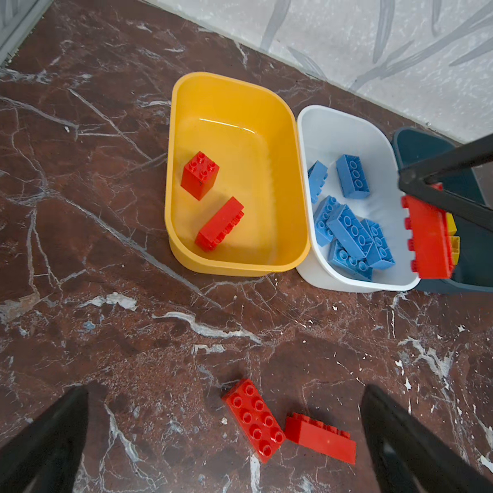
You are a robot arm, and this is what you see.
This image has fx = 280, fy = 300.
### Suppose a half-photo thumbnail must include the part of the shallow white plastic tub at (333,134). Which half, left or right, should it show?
right

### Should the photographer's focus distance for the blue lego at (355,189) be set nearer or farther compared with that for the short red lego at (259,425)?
farther

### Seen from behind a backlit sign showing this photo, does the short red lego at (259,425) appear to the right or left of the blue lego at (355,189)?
right

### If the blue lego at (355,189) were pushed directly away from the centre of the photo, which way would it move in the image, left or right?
right

